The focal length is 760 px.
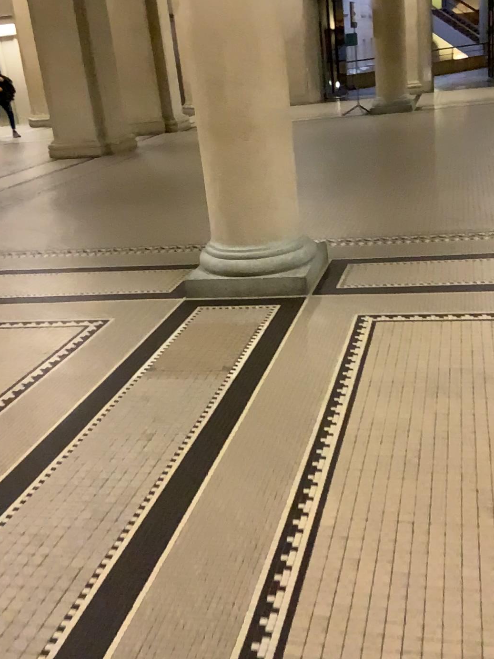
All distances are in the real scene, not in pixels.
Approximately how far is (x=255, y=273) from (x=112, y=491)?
2054mm

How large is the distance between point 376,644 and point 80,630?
715 mm

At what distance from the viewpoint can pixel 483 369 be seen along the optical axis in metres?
3.02

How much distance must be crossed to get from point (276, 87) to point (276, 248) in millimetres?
886

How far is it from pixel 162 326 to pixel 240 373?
760 millimetres

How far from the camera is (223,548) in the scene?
84.6 inches

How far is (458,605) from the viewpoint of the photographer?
5.96ft

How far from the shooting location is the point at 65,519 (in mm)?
2387

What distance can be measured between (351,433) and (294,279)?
174cm

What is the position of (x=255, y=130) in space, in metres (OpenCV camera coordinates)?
(0.04, -1.06, 4.01)

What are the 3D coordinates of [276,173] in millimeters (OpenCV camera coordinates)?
(163, -860, 4159)

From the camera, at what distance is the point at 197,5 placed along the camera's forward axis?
12.8 feet

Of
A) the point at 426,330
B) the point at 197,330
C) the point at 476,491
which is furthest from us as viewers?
the point at 197,330

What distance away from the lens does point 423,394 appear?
9.43 ft

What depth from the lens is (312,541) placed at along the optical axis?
2.13m

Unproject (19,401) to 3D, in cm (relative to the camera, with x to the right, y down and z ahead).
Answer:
(-96, 30, 325)

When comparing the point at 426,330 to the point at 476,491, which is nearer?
the point at 476,491

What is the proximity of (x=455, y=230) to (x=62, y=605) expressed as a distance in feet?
12.1

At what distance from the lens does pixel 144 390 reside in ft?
10.5

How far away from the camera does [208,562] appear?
2096mm

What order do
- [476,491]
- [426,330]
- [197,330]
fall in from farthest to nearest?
[197,330] > [426,330] > [476,491]

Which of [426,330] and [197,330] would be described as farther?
[197,330]
